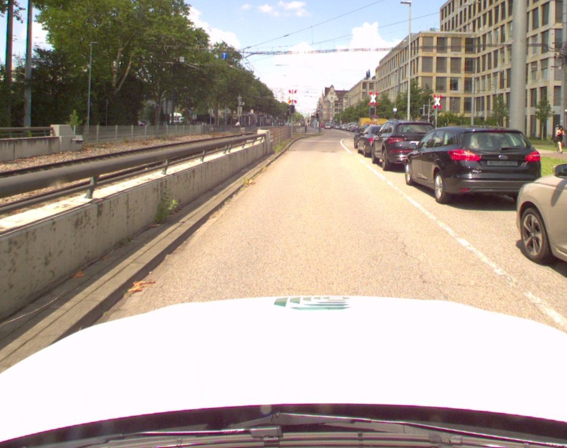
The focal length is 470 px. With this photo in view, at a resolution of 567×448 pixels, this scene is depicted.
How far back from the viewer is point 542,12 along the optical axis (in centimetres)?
5732

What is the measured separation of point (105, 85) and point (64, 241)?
50333 millimetres

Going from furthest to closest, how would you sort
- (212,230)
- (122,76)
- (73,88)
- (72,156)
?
1. (122,76)
2. (73,88)
3. (72,156)
4. (212,230)

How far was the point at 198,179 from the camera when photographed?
28.8ft

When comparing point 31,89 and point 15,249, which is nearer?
point 15,249

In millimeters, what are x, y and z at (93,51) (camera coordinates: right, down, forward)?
(-19845, -17585, 46908)

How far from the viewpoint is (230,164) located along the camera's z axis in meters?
12.0

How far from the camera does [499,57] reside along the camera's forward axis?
7168 cm

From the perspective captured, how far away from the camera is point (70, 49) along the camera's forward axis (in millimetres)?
40938

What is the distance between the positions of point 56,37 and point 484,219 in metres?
44.8

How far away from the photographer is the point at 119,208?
5354mm

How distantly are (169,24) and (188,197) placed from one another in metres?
43.6

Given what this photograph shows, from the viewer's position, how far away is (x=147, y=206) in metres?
6.25

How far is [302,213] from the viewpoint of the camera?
7847 mm

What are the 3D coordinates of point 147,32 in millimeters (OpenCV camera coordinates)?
(-13836, -18751, 44758)

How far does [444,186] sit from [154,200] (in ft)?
17.0

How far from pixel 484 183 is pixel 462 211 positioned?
668 mm

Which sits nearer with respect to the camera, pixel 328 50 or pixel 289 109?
pixel 328 50

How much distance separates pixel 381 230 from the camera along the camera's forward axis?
6608mm

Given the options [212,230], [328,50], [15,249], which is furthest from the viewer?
[328,50]

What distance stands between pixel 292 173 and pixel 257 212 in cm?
618

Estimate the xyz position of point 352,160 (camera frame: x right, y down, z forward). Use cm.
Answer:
(279, -253, 1874)

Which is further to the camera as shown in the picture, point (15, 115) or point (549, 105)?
point (549, 105)
